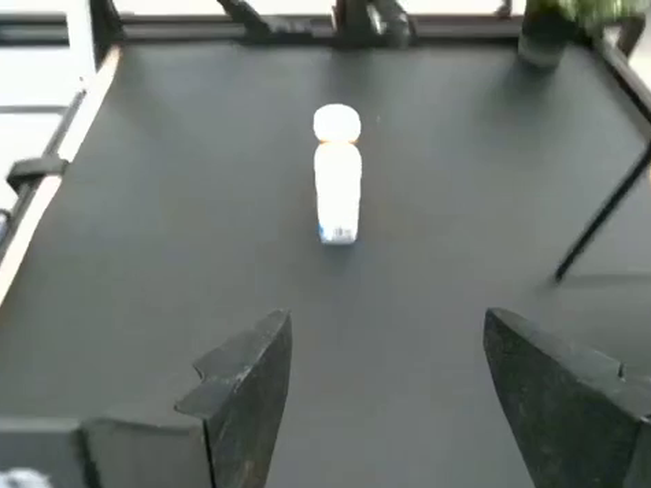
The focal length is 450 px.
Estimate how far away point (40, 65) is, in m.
0.66
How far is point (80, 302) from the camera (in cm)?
38.8
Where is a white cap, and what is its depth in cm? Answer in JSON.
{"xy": [335, 121], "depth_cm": 44.5}
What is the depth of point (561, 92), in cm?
60.5
